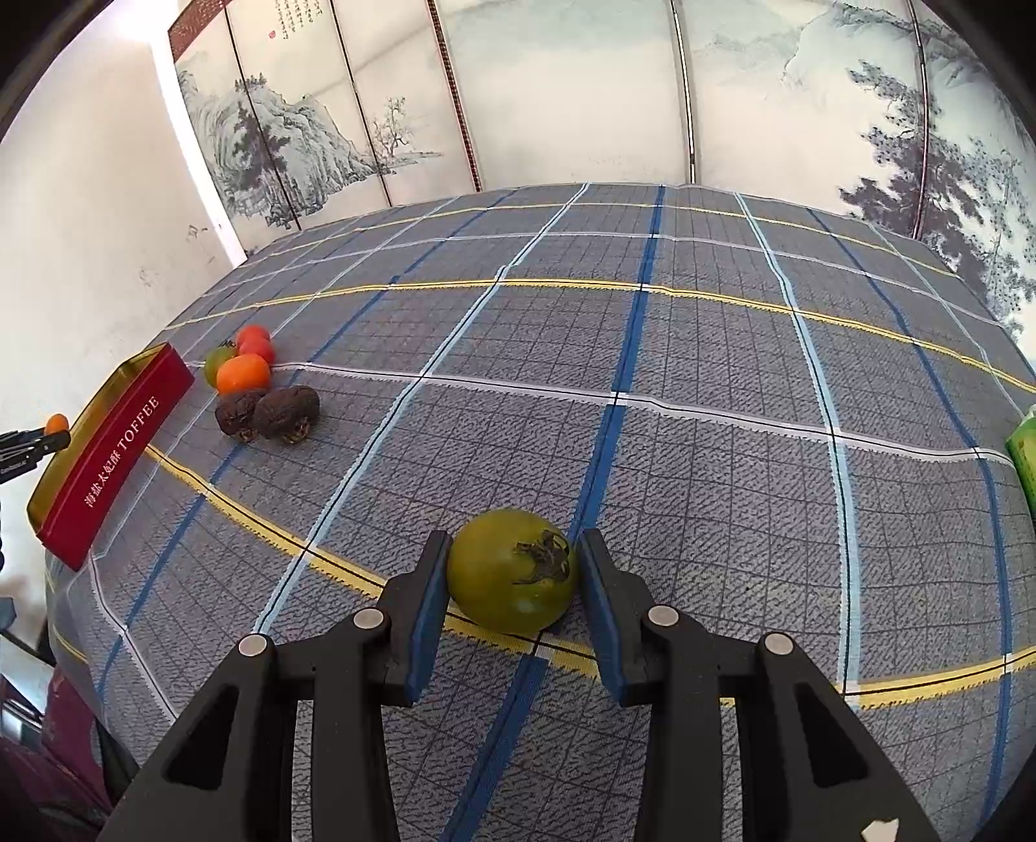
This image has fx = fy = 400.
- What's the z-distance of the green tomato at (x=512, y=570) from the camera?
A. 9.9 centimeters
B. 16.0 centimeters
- A
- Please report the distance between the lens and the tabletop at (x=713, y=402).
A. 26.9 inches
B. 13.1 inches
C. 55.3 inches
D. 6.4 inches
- D
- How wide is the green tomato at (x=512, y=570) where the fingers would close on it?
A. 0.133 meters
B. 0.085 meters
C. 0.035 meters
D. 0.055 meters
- C
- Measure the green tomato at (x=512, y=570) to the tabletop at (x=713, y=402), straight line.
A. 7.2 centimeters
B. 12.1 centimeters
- B
